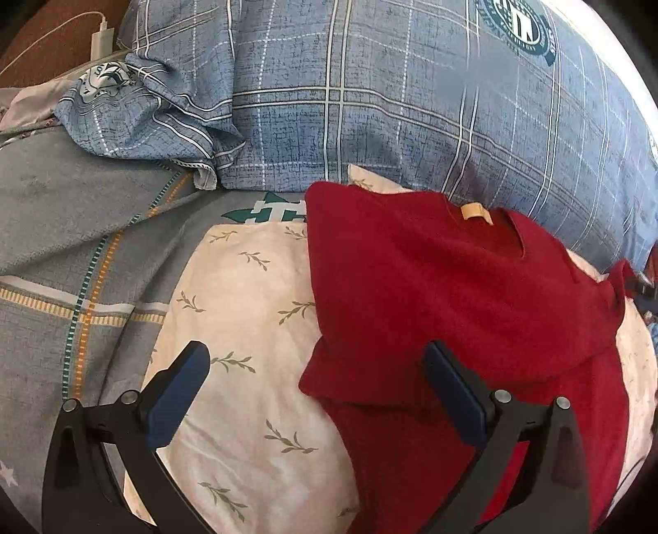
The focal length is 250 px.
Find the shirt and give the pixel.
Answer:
[432,287]

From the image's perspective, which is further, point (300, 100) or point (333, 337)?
point (300, 100)

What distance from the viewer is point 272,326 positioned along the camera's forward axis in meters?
0.144

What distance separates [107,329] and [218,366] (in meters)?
0.083

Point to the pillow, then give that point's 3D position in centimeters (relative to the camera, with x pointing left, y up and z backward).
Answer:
(247, 328), at (4.1, -3.5, -14.3)

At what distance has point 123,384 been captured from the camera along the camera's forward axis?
4.46 inches

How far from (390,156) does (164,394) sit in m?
0.271

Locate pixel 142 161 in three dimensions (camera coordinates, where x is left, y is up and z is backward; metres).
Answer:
(0.156, 0.096, -0.172)

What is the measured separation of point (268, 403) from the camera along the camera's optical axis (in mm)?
115

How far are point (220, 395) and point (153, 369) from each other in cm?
5.0

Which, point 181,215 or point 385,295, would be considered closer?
point 385,295

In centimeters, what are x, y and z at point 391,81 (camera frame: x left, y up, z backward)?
(-7.7, 19.3, -20.1)

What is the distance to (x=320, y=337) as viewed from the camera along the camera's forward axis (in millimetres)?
137

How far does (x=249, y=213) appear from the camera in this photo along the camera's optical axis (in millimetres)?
242

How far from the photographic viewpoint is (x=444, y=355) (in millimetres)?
91

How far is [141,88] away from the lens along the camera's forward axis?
16.5 cm

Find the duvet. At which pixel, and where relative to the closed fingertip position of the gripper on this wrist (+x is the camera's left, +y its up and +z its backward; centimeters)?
[411, 102], offset (-9.9, 20.8, -7.9)

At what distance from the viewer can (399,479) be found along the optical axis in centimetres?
8.0

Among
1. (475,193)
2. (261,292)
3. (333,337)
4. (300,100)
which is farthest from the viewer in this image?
(475,193)

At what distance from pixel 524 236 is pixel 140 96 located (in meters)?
0.447
